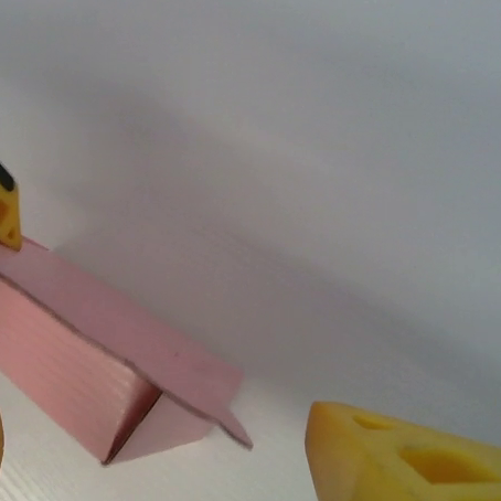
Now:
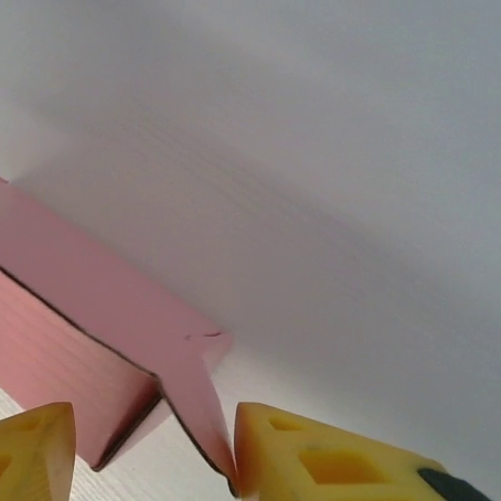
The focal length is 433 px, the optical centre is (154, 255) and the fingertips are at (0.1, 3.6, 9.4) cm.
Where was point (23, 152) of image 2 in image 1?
[60, 228]
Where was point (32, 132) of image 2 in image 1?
[67, 212]
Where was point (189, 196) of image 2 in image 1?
[204, 261]
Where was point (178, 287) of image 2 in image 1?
[196, 336]
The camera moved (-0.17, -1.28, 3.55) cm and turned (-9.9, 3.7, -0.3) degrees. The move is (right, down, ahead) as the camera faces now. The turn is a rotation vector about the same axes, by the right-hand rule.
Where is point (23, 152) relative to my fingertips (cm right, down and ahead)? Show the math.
In image 1: (60, 228)
Lens distortion: small
With the camera's turn undone = (60, 228) rotated by (9.9, -3.7, 0.3) degrees = (28, 150)
Disparity in x = 28 - 23 = 5 px, too small to triangulate
Depth ≈ 25.3 cm
Right of the camera = (x - centre x) × depth / focal length = (23 - 154) × 25.3 / 433 = -7.7 cm
Down from the camera = (y - centre y) × depth / focal length = (152 - 255) × 25.3 / 433 = -6.0 cm
From the fingertips = (right, down, depth) - fingertips = (-7.7, -6.0, 25.3) - (0.1, 3.6, 9.4) = (-7.8, -9.6, 15.9) cm
Would the fingertips close on that exact spot? no
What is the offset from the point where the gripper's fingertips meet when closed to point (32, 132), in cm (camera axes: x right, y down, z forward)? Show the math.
In image 1: (67, 212)
Lens distortion: small
With the camera's turn undone = (67, 212) rotated by (9.9, -3.7, 0.3) degrees = (34, 132)
Disparity in x = 34 - 32 = 2 px, too small to triangulate
Depth ≈ 25.5 cm
Right of the camera = (x - centre x) × depth / focal length = (32 - 154) × 25.5 / 433 = -7.2 cm
Down from the camera = (y - centre y) × depth / focal length = (132 - 255) × 25.5 / 433 = -7.2 cm
From the fingertips = (right, down, depth) - fingertips = (-7.2, -7.2, 25.5) - (0.1, 3.6, 9.4) = (-7.3, -10.8, 16.1) cm
Would the fingertips close on that exact spot? no
